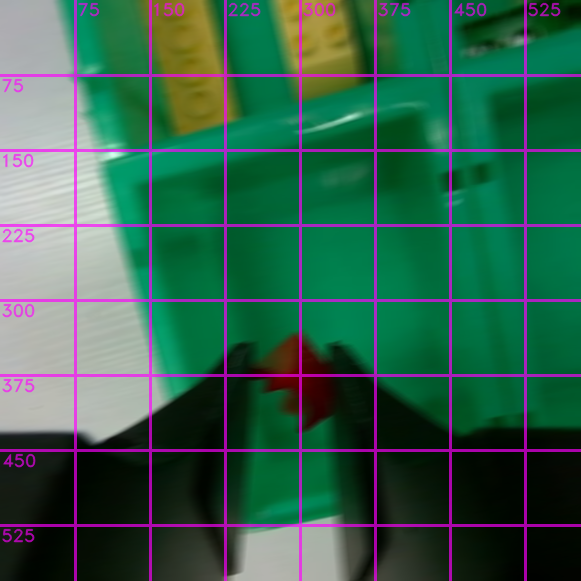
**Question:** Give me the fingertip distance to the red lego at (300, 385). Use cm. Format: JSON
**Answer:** {"value_cm": 1.9}

